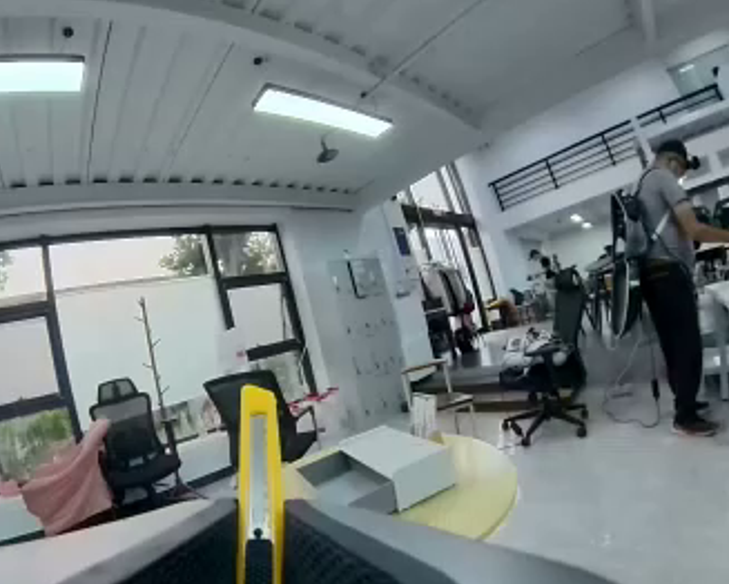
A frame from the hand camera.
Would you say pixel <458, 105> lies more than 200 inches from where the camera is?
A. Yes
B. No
B
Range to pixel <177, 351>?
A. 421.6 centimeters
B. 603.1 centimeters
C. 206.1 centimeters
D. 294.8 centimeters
D
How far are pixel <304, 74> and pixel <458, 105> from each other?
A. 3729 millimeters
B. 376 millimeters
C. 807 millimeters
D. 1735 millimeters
D
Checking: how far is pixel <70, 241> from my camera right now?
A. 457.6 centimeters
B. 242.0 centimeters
B
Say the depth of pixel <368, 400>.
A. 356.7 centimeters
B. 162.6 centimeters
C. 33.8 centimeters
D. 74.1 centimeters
A
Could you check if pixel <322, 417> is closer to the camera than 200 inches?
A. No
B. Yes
B
